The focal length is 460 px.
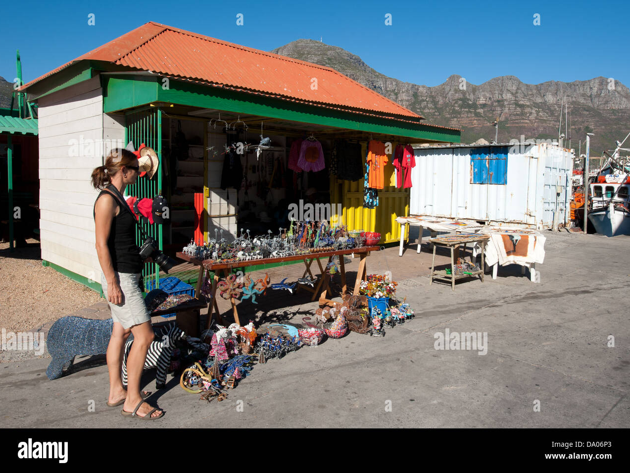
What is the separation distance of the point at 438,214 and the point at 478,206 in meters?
1.62

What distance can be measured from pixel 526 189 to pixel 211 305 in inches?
564

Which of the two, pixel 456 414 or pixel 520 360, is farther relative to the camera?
pixel 520 360

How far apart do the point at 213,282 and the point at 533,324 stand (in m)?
4.46

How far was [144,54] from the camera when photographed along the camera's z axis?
24.2 feet

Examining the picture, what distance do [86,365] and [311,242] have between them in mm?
3189

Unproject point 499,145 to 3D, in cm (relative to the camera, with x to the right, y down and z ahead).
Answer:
(666, -329, 1671)

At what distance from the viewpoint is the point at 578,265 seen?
1103 cm

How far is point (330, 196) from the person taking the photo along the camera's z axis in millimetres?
11430

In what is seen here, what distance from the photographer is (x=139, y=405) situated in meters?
3.71

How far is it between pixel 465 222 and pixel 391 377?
27.0ft

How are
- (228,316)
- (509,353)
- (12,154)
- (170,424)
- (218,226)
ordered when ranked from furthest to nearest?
(12,154), (218,226), (228,316), (509,353), (170,424)

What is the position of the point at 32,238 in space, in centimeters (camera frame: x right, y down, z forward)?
(-744, 5, 1215)

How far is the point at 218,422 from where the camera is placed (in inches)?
146

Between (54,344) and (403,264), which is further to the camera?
(403,264)

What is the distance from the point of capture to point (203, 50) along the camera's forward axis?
881 cm

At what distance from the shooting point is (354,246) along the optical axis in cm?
698

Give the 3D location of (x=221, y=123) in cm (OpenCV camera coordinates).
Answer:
(-185, -224, 911)

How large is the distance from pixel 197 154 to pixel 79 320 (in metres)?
6.55

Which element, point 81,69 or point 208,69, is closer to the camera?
point 81,69

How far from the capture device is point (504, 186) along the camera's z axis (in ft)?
55.6

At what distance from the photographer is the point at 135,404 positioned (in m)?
3.72

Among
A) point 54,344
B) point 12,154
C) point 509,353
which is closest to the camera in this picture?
point 54,344
